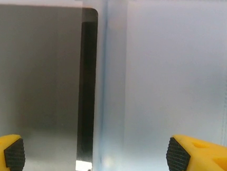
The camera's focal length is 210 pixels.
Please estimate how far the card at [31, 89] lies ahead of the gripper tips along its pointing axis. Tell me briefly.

The gripper's remaining advance to be level with the card at [31, 89] is 1.8 centimetres.

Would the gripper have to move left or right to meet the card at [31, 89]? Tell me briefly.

In the photo, the card at [31, 89] is found to the left of the gripper.

